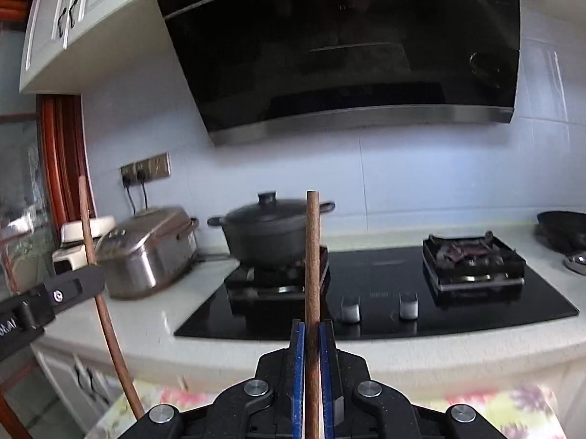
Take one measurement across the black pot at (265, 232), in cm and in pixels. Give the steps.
True size ~ 14.1 cm
Edge pixels: (257, 202), (257, 266)
Size in the image = 266 - 202 = 64 px
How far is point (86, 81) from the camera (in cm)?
84.6
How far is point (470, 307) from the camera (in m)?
0.50
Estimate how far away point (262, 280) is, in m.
0.65
